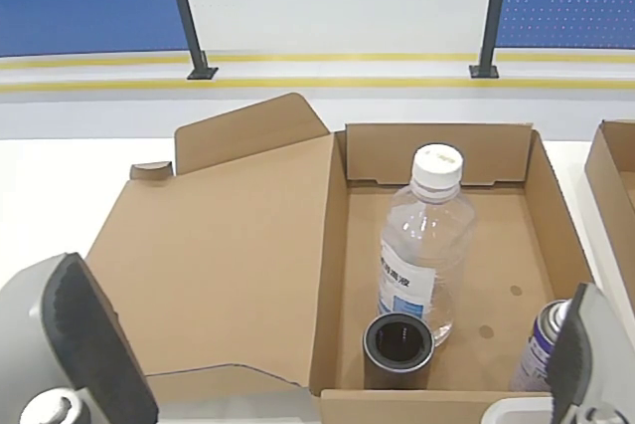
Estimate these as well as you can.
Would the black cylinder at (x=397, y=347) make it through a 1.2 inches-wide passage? nope
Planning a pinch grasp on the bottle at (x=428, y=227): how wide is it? 2.3 inches
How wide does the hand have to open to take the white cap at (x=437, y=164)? 1.1 inches
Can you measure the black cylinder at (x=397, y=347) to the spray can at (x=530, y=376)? 3.8 inches
